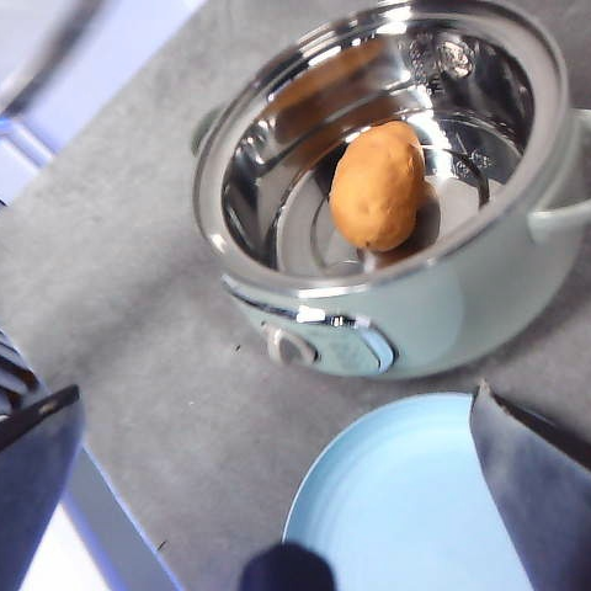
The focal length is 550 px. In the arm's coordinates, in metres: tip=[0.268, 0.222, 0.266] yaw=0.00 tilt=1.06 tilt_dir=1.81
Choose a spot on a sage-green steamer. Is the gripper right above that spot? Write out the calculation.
Sage-green steamer: pixel (418, 309)
Going straight down, the gripper lands at: (443, 581)
Offset right in the picture: about 0.023 m (as if seen from straight overhead; perspective puts the point's pixel left of the landing spot)
Offset up in the picture: about 0.112 m
Picture right, in the arm's axes = (cos(yaw), sin(yaw)) = (cos(0.00), sin(0.00)) = (1.000, 0.000)
Picture up, in the arm's axes = (-sin(yaw), cos(yaw)) = (0.000, 1.000)
Move = offset right * picture right + offset up * picture up = 0.023 * (1.000, 0.000) + 0.112 * (0.000, 1.000) = (0.023, 0.112) m
Target = tip + move = (0.268, 0.222) + (0.023, 0.112) = (0.291, 0.334) m
Length of the move = sqrt(0.023^2 + 0.112^2) = 0.114 m
Lined up (within 0.02 m)? 0.114 >= 0.02, so no
